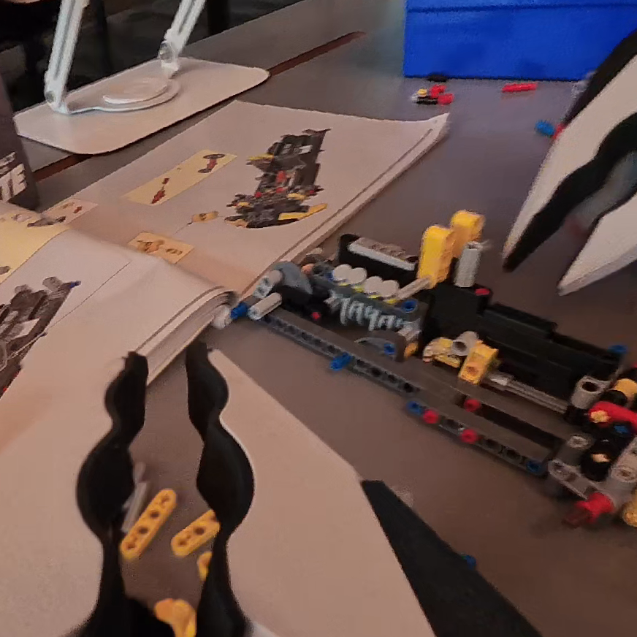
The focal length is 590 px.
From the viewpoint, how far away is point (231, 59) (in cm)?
69.1

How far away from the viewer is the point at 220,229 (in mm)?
381

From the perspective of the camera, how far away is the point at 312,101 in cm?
57.2

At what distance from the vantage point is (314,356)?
0.289 m

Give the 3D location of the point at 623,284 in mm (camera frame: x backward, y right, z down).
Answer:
(-335, 138, -10)

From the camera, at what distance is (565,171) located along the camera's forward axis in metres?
0.288

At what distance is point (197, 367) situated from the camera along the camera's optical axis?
130 mm

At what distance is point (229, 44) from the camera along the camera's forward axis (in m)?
0.741

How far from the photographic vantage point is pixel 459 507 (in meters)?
0.220

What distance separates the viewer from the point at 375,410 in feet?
0.851
